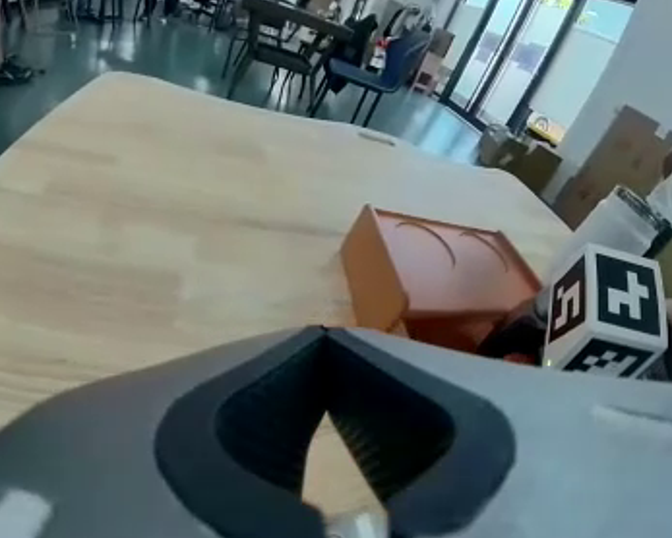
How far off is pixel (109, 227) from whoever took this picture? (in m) Around 0.257 metres
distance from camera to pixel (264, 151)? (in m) Around 0.460 metres
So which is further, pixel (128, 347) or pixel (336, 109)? Pixel (336, 109)
